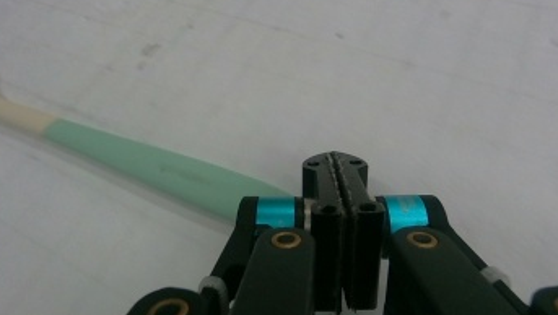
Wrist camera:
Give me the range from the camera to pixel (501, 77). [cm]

About 12.8 centimetres.

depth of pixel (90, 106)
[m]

About 0.149 metres.

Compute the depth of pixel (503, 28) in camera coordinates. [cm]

About 13.9 centimetres.

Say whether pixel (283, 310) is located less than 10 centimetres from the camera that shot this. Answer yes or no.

Yes.

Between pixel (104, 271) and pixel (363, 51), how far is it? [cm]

About 12.4 centimetres.

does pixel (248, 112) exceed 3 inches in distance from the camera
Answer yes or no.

Yes.

